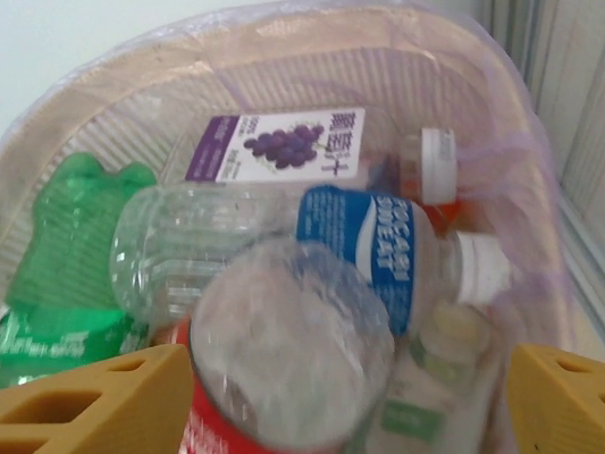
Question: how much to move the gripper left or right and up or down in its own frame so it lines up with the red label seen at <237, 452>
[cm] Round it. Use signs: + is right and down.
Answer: -3, 4

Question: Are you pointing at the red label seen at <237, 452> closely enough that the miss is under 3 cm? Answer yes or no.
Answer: no

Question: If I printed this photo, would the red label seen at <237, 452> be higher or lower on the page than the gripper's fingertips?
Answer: lower

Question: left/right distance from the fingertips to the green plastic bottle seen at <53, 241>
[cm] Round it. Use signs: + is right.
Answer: -14

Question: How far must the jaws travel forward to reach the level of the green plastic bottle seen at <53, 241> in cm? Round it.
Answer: 11

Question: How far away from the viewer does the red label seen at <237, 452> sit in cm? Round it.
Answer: 12

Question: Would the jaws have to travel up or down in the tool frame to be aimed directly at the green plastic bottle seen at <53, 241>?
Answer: down

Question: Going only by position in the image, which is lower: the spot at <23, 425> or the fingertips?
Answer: the spot at <23, 425>

